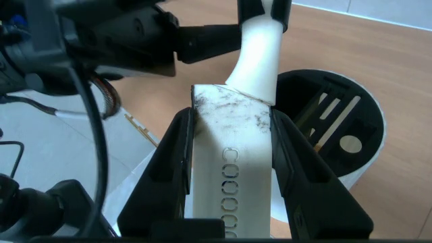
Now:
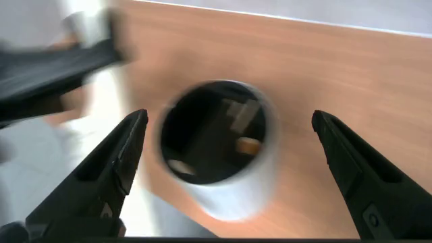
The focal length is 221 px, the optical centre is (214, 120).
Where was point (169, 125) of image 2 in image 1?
hidden
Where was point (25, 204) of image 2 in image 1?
[70, 165]
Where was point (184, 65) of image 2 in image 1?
hidden
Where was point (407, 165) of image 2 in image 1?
out of view
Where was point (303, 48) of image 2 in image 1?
[387, 53]
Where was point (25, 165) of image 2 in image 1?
[76, 130]
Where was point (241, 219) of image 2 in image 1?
hidden
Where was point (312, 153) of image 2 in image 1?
[390, 168]
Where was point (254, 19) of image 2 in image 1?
[329, 16]
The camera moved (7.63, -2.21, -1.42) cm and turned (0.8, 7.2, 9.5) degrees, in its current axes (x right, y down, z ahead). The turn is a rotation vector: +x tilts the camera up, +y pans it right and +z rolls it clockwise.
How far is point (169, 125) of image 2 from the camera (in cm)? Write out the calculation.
Same point in image 1: hidden, so can't triangulate
Depth ~ 28.4 cm
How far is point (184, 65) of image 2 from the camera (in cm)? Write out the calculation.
Same point in image 1: hidden, so can't triangulate
Depth ~ 64.1 cm
